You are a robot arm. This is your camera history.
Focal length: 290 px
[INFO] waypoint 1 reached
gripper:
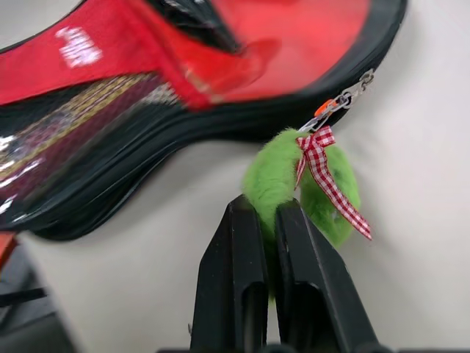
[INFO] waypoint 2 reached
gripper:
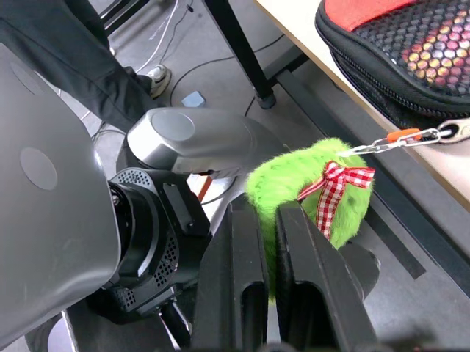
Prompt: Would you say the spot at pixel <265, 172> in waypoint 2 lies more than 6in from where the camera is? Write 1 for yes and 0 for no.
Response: 0

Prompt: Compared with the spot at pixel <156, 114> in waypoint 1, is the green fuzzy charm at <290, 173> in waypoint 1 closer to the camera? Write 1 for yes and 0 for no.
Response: 1

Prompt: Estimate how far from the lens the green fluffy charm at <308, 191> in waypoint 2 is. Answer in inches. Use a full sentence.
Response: The z-distance from the camera to the green fluffy charm at <308, 191> in waypoint 2 is 3.7in.

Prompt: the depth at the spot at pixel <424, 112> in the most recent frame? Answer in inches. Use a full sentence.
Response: In camera coordinates, the spot at pixel <424, 112> in the most recent frame has a depth of 5.8in.

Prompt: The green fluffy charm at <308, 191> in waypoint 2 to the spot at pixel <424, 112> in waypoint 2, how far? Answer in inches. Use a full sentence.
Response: The distance of the green fluffy charm at <308, 191> in waypoint 2 from the spot at pixel <424, 112> in waypoint 2 is about 3.9in.

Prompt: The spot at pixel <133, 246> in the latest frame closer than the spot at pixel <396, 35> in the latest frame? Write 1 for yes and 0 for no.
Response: 0

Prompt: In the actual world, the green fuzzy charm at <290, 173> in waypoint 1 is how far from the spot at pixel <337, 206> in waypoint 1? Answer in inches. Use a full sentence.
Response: The segment joining the green fuzzy charm at <290, 173> in waypoint 1 and the spot at pixel <337, 206> in waypoint 1 has a length of 1.3in.

